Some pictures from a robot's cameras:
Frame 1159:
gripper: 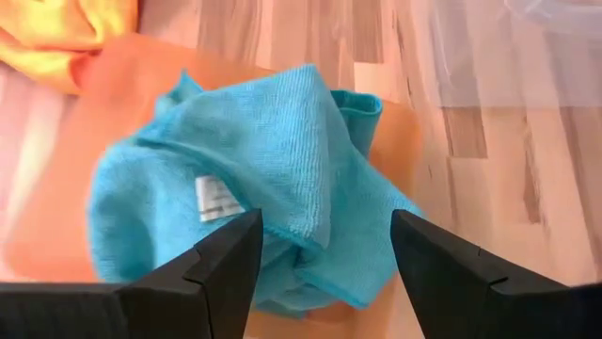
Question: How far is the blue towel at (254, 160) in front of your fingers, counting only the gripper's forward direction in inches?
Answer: 2.2

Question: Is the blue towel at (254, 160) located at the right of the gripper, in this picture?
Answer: no

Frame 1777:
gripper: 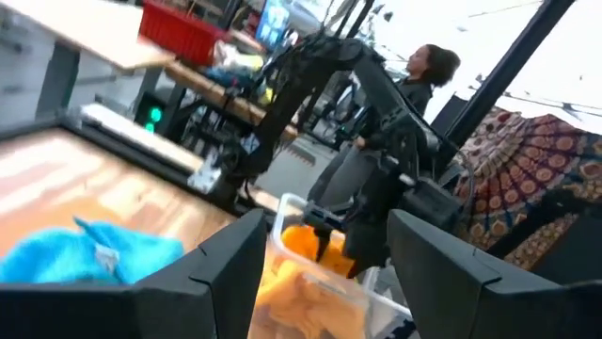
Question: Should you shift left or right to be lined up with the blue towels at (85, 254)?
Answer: left

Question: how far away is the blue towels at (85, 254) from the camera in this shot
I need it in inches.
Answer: 10.9

